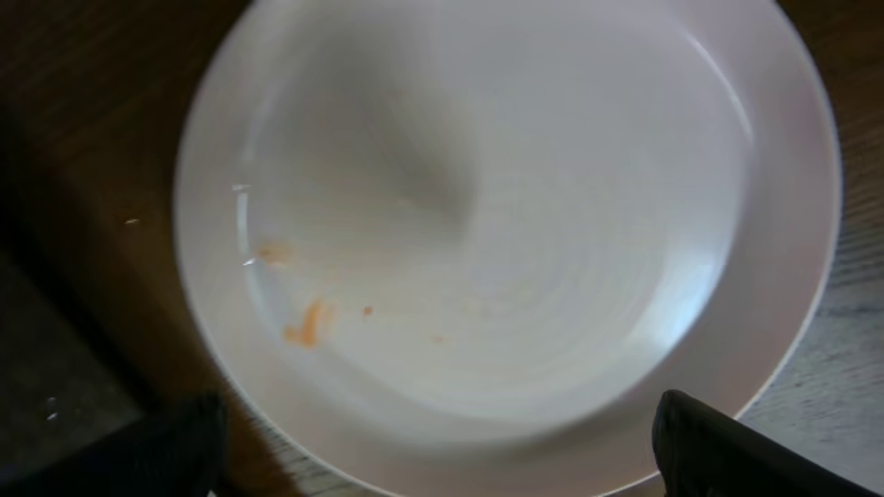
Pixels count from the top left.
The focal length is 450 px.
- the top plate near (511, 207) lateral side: Right
